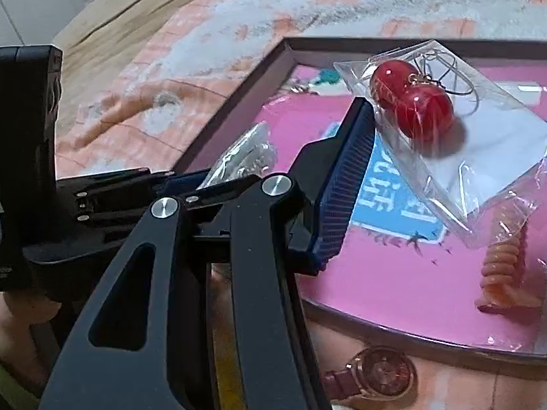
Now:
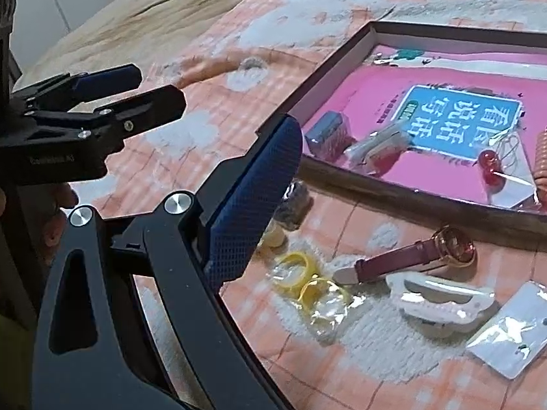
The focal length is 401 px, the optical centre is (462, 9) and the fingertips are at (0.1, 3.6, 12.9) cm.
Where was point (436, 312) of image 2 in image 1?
out of view
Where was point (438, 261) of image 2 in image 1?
[359, 396]
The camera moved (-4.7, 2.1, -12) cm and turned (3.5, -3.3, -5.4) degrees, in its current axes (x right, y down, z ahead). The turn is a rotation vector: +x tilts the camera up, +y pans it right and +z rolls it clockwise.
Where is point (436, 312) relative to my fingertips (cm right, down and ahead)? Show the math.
Same point in image 1: out of view, so can't triangulate
Estimated depth: about 19.9 cm
Right of the camera: about -1.6 cm
Down from the camera: about 19.3 cm
Offset = (right, down, depth) - fingertips = (-1.6, 19.3, 19.9) - (0.1, 3.6, 12.9) = (-1.7, 15.7, 7.0) cm
Between the fingers? no
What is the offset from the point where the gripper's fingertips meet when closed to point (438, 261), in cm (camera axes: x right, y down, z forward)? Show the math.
Same point in image 1: (359, 396)
Lens distortion: too large to triangulate
Estimated depth: about 23.5 cm
Right of the camera: about -1.6 cm
Down from the camera: about 17.4 cm
Offset = (right, down, depth) - fingertips = (-1.6, 17.4, 23.5) - (0.1, 3.6, 12.9) = (-1.7, 13.8, 10.6) cm
Between the fingers? no
